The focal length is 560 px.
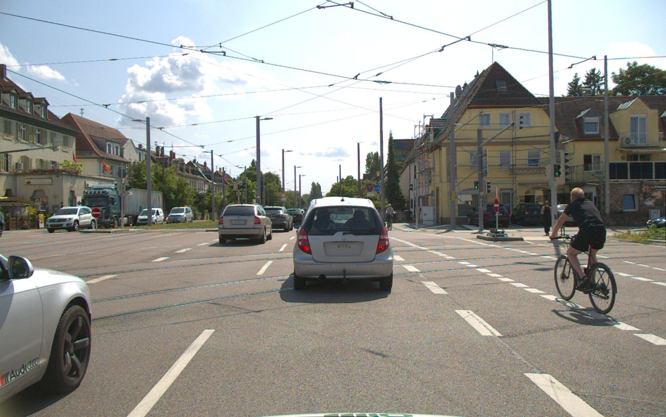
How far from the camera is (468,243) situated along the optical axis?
2187cm

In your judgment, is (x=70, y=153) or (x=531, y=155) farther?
(x=70, y=153)

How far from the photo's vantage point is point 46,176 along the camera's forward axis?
53.5 m

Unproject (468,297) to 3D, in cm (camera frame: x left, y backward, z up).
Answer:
(-217, -934, -147)

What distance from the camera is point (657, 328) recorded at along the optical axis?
7.16 m

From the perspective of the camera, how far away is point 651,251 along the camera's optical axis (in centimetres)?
1783

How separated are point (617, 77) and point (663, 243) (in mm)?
48088

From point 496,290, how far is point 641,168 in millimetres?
35122

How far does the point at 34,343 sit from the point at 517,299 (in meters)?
7.32

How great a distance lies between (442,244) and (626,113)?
31043mm

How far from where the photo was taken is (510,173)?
1759 inches

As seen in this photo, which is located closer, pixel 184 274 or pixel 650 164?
pixel 184 274

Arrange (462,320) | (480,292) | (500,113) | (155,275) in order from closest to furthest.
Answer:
(462,320) < (480,292) < (155,275) < (500,113)

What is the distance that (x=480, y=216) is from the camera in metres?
36.8

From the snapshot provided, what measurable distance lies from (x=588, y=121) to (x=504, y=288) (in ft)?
130

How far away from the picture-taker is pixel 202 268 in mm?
13287

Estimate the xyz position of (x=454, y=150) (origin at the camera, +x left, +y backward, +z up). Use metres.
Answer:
(-8.16, -39.47, 3.67)

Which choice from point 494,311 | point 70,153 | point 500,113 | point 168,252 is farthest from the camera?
point 70,153

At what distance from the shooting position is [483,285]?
34.6ft

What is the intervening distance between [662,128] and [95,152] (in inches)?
2514

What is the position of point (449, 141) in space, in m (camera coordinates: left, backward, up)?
(-8.81, -44.57, 4.82)

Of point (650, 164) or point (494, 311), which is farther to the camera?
point (650, 164)

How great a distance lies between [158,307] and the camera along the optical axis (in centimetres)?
814
